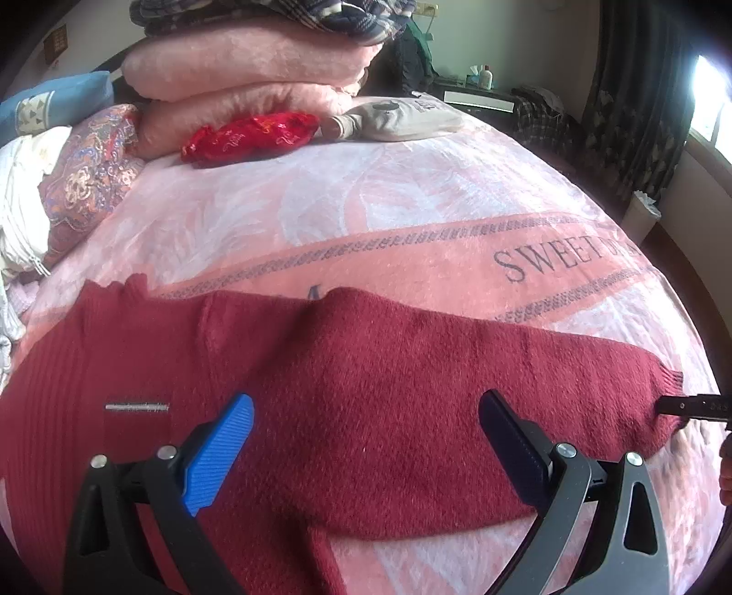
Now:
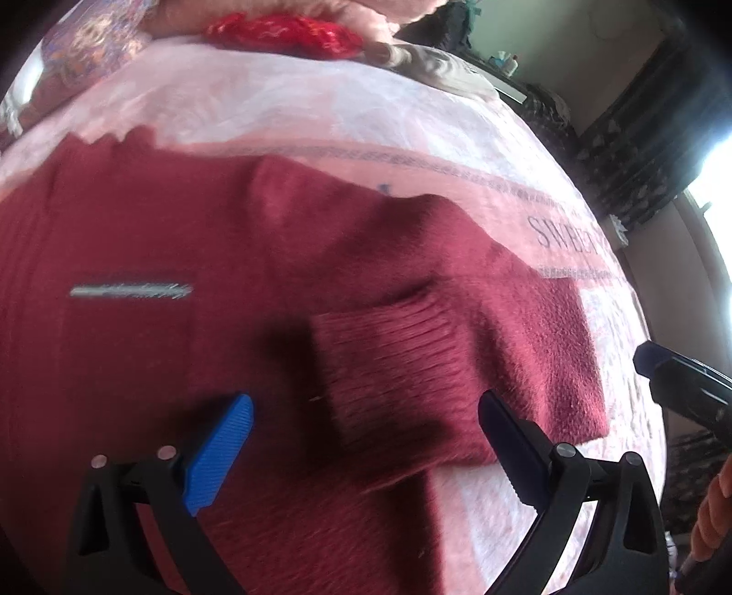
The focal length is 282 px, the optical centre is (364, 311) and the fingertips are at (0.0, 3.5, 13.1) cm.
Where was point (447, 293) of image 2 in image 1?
[343, 388]
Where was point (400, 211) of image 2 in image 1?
[308, 316]
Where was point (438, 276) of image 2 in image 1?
[332, 373]
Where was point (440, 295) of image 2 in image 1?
[334, 393]
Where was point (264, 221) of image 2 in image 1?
[208, 352]
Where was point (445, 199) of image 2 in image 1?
[348, 289]
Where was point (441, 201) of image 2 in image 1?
[341, 294]
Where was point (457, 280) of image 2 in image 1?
[356, 371]
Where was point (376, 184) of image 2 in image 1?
[306, 288]
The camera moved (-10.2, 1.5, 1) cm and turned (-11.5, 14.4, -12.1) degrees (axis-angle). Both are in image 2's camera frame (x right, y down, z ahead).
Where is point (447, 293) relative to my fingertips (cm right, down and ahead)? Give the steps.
Same point in image 1: (343, 388)
Lens distortion: small
Without the rotation = (343, 388) rotated by (11.5, -14.4, 12.1) degrees = (261, 319)
Shift in x = 261 - 447 = -186 px
Pixels from centre = 261 - 364 = -103 px
Depth = (focal length * move right - pixels from centre * move ahead) / shift = (282 * (-10.2) - (-103) * 1) / (-186) = (-2876.4 - (-103)) / (-186) = -2773.4 / (-186) = 14.9 cm
Right of the camera = (x - centre x) * depth / focal length = (447 - 364) * 14.9 / 282 = 4.4 cm
Down from the camera = (y - centre y) * depth / focal length = (293 - 311) * 14.9 / 282 = -1.0 cm
Offset = (right, down, depth) - fingertips = (4.4, -1.0, 14.9) - (0.0, 3.5, 13.1) = (4.4, -4.5, 1.8) cm
Is that point where the fingertips would close? no
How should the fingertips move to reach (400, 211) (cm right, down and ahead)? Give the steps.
Same point in image 1: (308, 316)
Lens distortion: small
Without the rotation = (308, 316) rotated by (11.5, -14.4, 12.1) degrees = (233, 235)
Shift in x = 233 - 400 = -167 px
Pixels from centre = 233 - 364 = -131 px
Depth = (focal length * move right - pixels from centre * move ahead) / shift = (282 * (-10.2) - (-131) * 1) / (-167) = (-2876.4 - (-131)) / (-167) = -2745.4 / (-167) = 16.4 cm
Right of the camera ~ 2.2 cm
Down from the camera ~ -6.2 cm
Offset = (right, down, depth) - fingertips = (2.2, -6.2, 16.4) - (0.0, 3.5, 13.1) = (2.2, -9.7, 3.3) cm
Is that point where the fingertips would close? no
